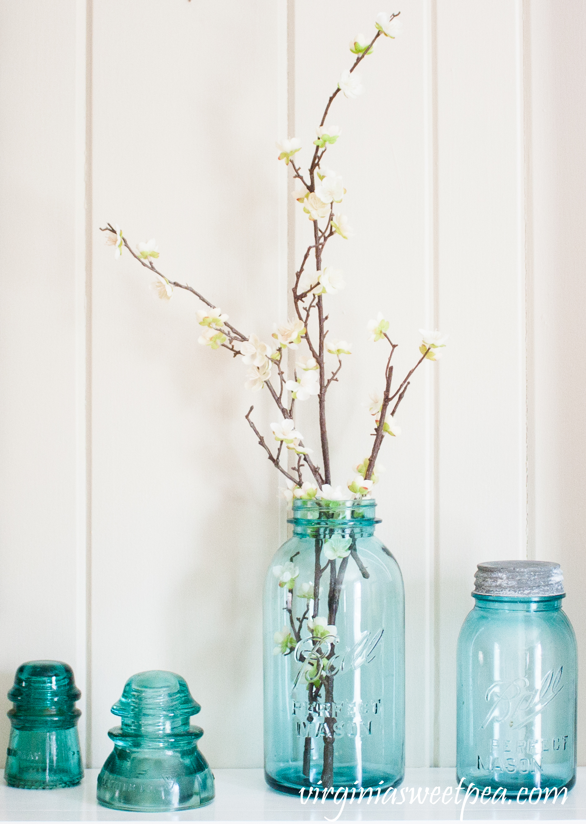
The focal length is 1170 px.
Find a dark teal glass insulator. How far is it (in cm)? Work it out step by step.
Position in the image: (155, 749)
Edge pixels: (153, 812), (157, 670)
Span in the image = sqrt((157 - 153)^2 + (812 - 670)^2) = 142 px
True span: about 10.8 cm
Depth = focal length * true span / span in the image = 1170 * 10.8 / 142 = 89.0 cm
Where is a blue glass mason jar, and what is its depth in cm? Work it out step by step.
Position in the image: (333, 653)
Edge pixels: (333, 502), (333, 789)
Span in the image = 789 - 502 = 287 px
True span: about 22.7 cm
Depth = focal length * true span / span in the image = 1170 * 22.7 / 287 = 92.5 cm
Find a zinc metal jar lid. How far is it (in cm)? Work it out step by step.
Position in the image: (519, 578)
Edge pixels: (474, 578), (563, 579)
Span in the image = sqrt((563 - 474)^2 + (579 - 578)^2) = 89 px
True span: about 6.9 cm
Depth = focal length * true span / span in the image = 1170 * 6.9 / 89 = 90.7 cm
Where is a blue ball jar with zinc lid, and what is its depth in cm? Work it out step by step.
Position in the image: (518, 681)
Edge pixels: (516, 793), (518, 562)
Span in the image = sqrt((518 - 516)^2 + (793 - 562)^2) = 231 px
True span: about 18.2 cm
Depth = focal length * true span / span in the image = 1170 * 18.2 / 231 = 92.2 cm
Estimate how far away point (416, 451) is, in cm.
100.7
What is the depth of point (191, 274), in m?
1.01
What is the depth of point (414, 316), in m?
1.01
